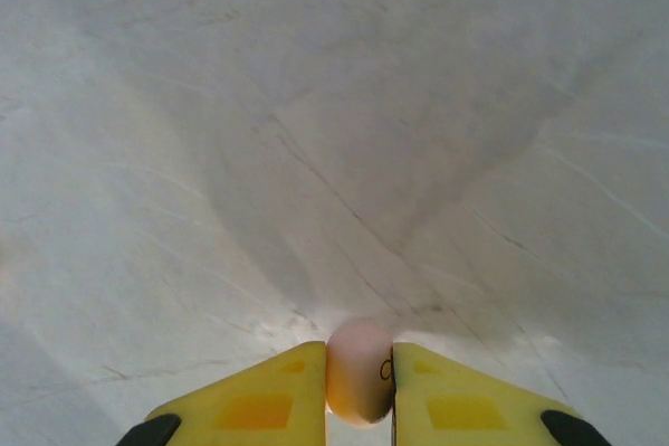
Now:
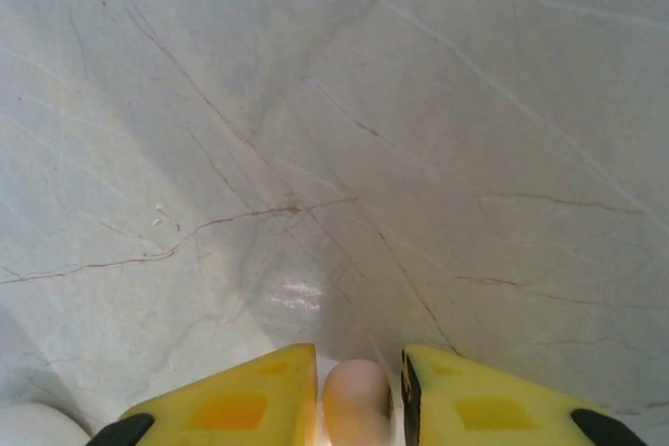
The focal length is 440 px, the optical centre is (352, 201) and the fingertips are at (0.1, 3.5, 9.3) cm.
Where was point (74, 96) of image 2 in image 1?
[211, 209]
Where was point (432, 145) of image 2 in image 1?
[571, 256]
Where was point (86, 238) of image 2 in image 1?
[207, 337]
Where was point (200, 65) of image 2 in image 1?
[353, 186]
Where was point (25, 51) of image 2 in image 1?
[161, 169]
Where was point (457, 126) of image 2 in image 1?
[594, 241]
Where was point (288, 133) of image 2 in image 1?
[437, 245]
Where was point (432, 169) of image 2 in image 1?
[570, 274]
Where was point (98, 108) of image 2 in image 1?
[237, 220]
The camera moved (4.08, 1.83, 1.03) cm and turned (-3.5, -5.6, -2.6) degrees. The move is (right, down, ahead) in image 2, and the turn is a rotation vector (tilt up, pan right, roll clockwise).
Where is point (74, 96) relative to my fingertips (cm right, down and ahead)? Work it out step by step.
In image 1: (211, 209)
Lens distortion: small
Corrected for the turn = (211, 209) rotated by (3.5, 5.6, 2.6) degrees = (257, 177)
Shift in x = 257 - 74 = 183 px
Pixels from centre = 257 - 352 = -95 px
Depth = (focal length · move right - pixels from centre · move ahead) / shift = (440 · 4.08 - (-95) · 1.03) / 183 = (1795.2 - (-97.85)) / 183 = 1893.05 / 183 = 10.3 cm
Right of the camera = (x - centre x) · depth / focal length = (74 - 352) · 10.3 / 440 = -6.5 cm
Down from the camera = (y - centre y) · depth / focal length = (96 - 201) · 10.3 / 440 = -2.5 cm
Offset = (right, down, depth) - fingertips = (-6.5, -2.5, 10.3) - (0.1, 3.5, 9.3) = (-6.6, -6.0, 1.0) cm
Is that point where the fingertips would close? no
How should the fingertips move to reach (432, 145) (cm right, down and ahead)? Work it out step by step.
In image 1: (571, 256)
Lens distortion: small
Corrected for the turn = (571, 256) rotated by (3.5, 5.6, 2.6) degrees = (624, 243)
Shift in x = 624 - 432 = 192 px
Pixels from centre = 624 - 352 = 272 px
Depth = (focal length · move right - pixels from centre · move ahead) / shift = (440 · 4.08 - 272 · 1.03) / 192 = (1795.2 - 280.16) / 192 = 1515.04 / 192 = 7.9 cm
Right of the camera = (x - centre x) · depth / focal length = (432 - 352) · 7.9 / 440 = 1.4 cm
Down from the camera = (y - centre y) · depth / focal length = (145 - 201) · 7.9 / 440 = -1.0 cm
Offset = (right, down, depth) - fingertips = (1.4, -1.0, 7.9) - (0.1, 3.5, 9.3) = (1.3, -4.5, -1.4) cm
Is that point where the fingertips would close? no
